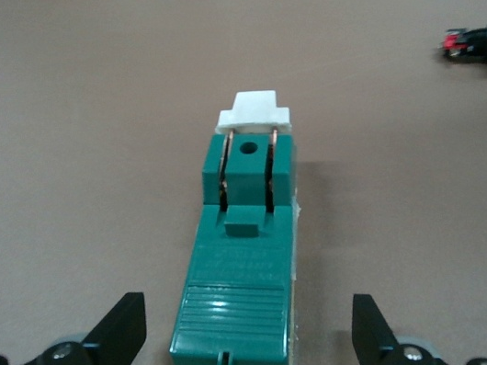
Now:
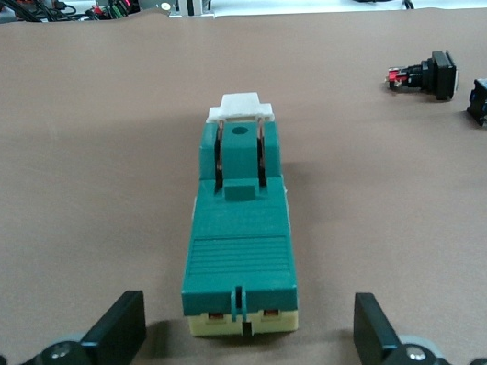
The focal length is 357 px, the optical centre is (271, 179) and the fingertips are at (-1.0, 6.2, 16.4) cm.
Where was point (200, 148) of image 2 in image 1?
[204, 171]
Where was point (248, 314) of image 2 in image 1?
out of view
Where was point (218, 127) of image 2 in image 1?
[227, 138]
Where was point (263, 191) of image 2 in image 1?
[268, 224]
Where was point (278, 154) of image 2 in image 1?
[289, 181]
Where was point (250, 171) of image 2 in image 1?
[257, 198]
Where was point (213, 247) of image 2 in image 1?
[207, 297]
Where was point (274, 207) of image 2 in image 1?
[277, 248]
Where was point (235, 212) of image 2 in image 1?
[235, 253]
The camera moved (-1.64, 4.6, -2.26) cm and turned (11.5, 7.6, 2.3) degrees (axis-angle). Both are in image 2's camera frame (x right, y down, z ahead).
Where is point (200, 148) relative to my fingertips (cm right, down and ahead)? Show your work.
In image 1: (204, 171)
Lens distortion: small
Corrected for the turn = (204, 171) rotated by (-11.5, -7.6, -2.3) degrees = (153, 248)
Shift in y = 248 − 148 = 100 px
Pixels from centre = 248 − 179 = 69 px
Depth = (focal length × move down − pixels from centre × move ahead) ÷ shift = (357 × 4.6 − 69 × (-2.26)) ÷ 100 = (1642.2 − (-155.94)) ÷ 100 = 1798.14 ÷ 100 = 18.0 cm
Right of the camera = (x − centre x) × depth ÷ focal length = (200 − 271) × 18.0 ÷ 357 = -3.6 cm
Down from the camera = (y − centre y) × depth ÷ focal length = (148 − 179) × 18.0 ÷ 357 = -1.6 cm
From the fingertips = (right, down, depth) − fingertips = (-3.6, -1.6, 18.0) − (-1.0, 6.2, 16.4) = (-2.6, -7.8, 1.6) cm
Between the fingers? no
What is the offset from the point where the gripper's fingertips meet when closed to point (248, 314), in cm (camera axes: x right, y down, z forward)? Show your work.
In image 1: out of view, so can't triangulate
Depth ≈ 13.6 cm
Right of the camera = (x − centre x) × depth ÷ focal length = (248 − 271) × 13.6 ÷ 357 = -0.9 cm
Down from the camera = (y − centre y) × depth ÷ focal length = (314 − 179) × 13.6 ÷ 357 = 5.1 cm
From the fingertips = (right, down, depth) − fingertips = (-0.9, 5.1, 13.6) − (-1.0, 6.2, 16.4) = (0.1, -1.1, -2.8) cm
Between the fingers? maybe
